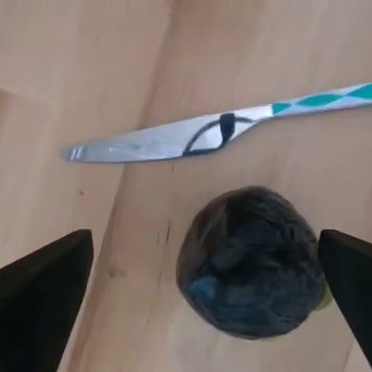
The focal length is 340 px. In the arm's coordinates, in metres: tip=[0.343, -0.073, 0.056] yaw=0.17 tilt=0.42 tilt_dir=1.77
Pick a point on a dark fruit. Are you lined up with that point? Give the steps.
Dark fruit: at (251, 262)
Spot straight below the gripper: (206, 243)
Offset right in the image ≈ 0.016 m
Offset up in the image ≈ -0.007 m
Image right, in the arm's axes = (cos(yaw), sin(yaw)) = (cos(0.17), sin(0.17)) = (0.986, 0.169)
Image up, in the arm's axes = (-sin(yaw), cos(yaw)) = (-0.169, 0.986)
Move = offset right · image right + offset up · image up = 0.016 · (0.986, 0.169) + (-0.007) · (-0.169, 0.986) = (0.017, -0.004) m
Target = tip + move = (0.343, -0.073) + (0.017, -0.004) = (0.360, -0.077) m
Distance to move = √(0.017² + (-0.004)²) = 0.017 m
Lined up (within 0.02 m)? 0.017 < 0.02, so yes
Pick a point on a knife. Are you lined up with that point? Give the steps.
Knife: at (279, 114)
Spot straight below the gripper: (206, 243)
Offset right in the image ≈ 0.040 m
Offset up in the image ≈ 0.060 m
Image right, in the arm's axes = (cos(yaw), sin(yaw)) = (cos(0.17), sin(0.17)) = (0.986, 0.169)
Image up, in the arm's axes = (-sin(yaw), cos(yaw)) = (-0.169, 0.986)
Move = offset right · image right + offset up · image up = 0.040 · (0.986, 0.169) + 0.060 · (-0.169, 0.986) = (0.029, 0.066) m
Target = tip + move = (0.343, -0.073) + (0.029, 0.066) = (0.372, -0.007) m
Distance to move = √(0.029² + 0.066²) = 0.072 m
Lined up (within 0.02 m)? 0.072 ≥ 0.02, so no
